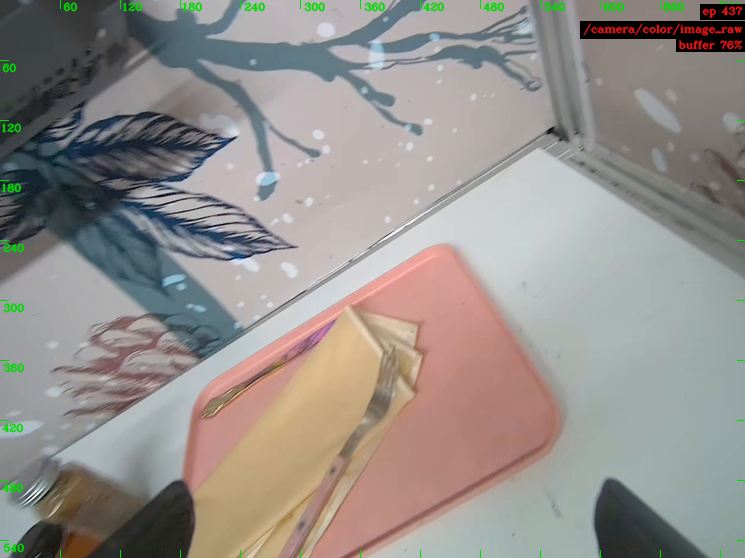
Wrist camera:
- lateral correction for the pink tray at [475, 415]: Right.
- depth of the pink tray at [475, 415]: 0.347 m.
